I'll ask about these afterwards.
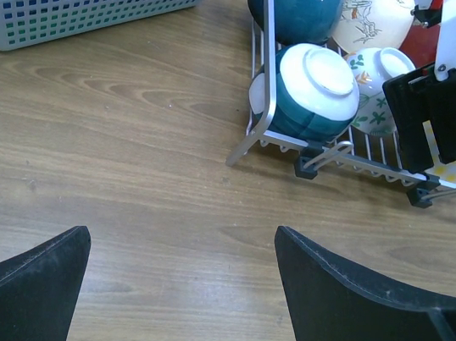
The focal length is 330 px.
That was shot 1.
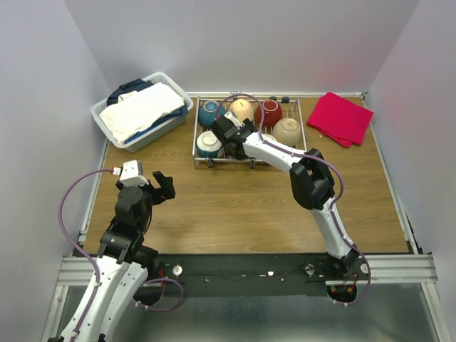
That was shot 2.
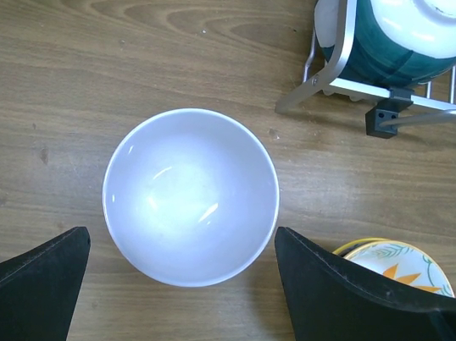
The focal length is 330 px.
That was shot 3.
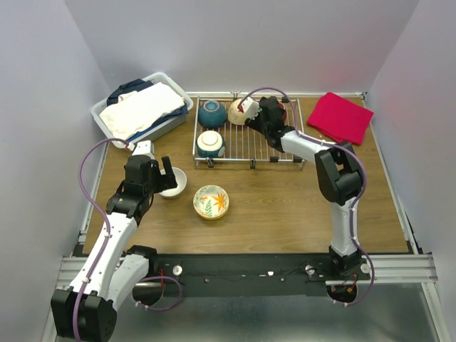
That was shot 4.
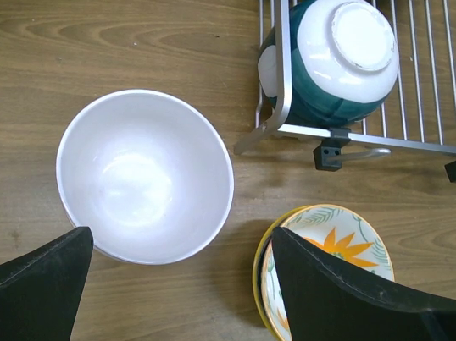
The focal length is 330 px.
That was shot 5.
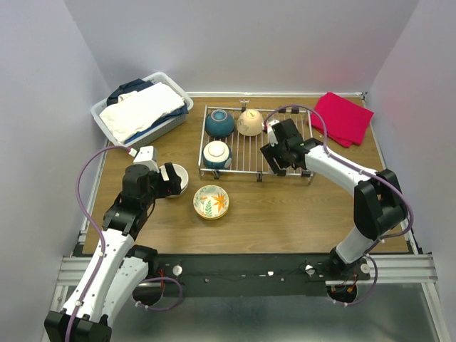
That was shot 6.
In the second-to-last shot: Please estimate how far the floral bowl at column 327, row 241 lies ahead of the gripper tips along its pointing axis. Roughly 7.7 centimeters ahead of the tips.
